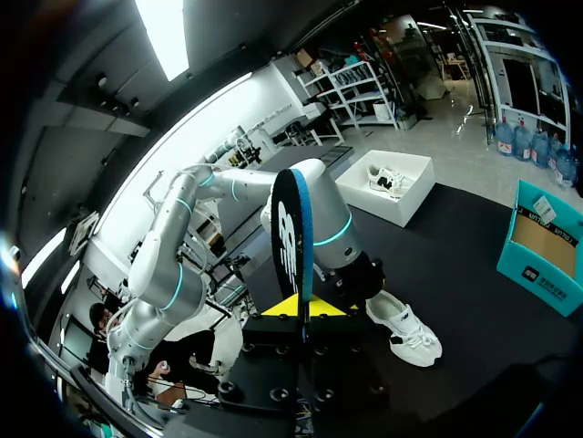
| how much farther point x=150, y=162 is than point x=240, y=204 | 1.48 m |
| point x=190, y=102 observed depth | 3.22 m |
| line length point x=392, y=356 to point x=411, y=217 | 0.53 m |
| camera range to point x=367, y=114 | 3.83 m |
